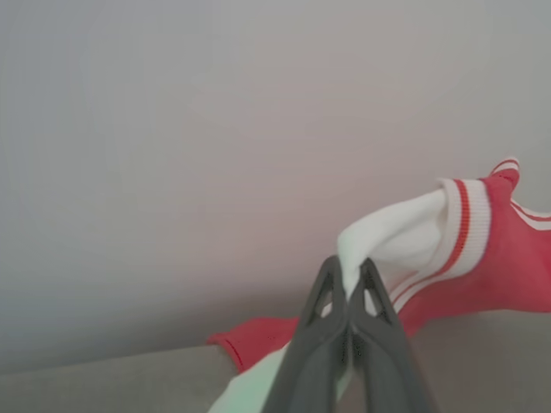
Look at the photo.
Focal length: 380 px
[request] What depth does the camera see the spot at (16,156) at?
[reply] 29.5 centimeters
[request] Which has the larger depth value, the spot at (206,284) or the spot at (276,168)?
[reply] the spot at (206,284)
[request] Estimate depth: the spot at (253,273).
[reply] 42.6 centimeters
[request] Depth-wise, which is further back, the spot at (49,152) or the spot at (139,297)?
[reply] the spot at (139,297)
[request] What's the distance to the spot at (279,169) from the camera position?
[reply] 34.7 centimeters
